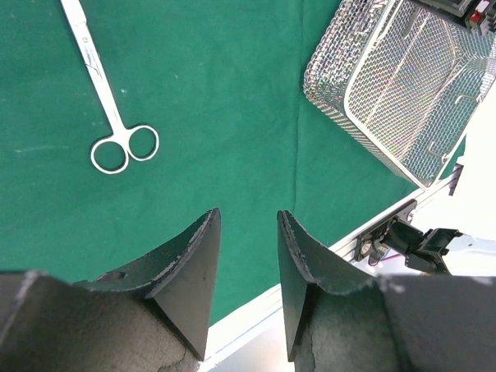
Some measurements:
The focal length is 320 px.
[request] How far ahead, along the approach direction, is the scissors at x=121, y=135 from the gripper fingers?
Options: 6 cm | 10 cm
[reply] 10 cm
[request] Looking at this frame, should the TCP go left to align with the scissors at x=121, y=135?
Options: Yes | No
[reply] Yes
